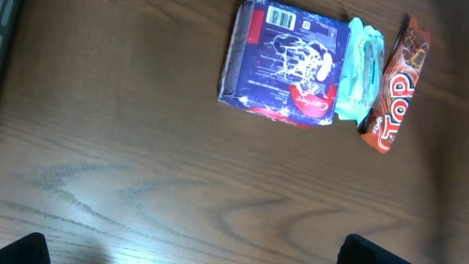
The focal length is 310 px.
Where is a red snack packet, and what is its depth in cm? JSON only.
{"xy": [379, 129], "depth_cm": 39.8}
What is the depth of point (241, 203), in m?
0.40
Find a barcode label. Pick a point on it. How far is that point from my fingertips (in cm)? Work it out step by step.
Where the fingertips would meet: pixel (189, 251), depth ≈ 9.5 cm
Barcode label: pixel (280, 17), depth ≈ 32.7 cm
Forward = object depth − fingertip depth = 32.7 − 9.5 = 23.2 cm
Right of the fingertips ≈ 9.6 cm
Down from the fingertips ≈ -17.0 cm
Straight-line distance = √(forward² + right² + down²) = √(23.2² + 9.6² + (-17.0)²) = 30.3 cm
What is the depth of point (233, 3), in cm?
37.6
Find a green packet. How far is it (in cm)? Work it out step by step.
Location: (364, 56)
Opposite edges: (354, 120), (369, 25)
Span in pixels = √((369 − 354)² + (120 − 25)²) = 96 px
Real span ≈ 11.8 cm
Distance = focal length × real span ÷ span in pixels = 310 × 11.8 ÷ 96 = 38.1 cm
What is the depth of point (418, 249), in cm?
45.1
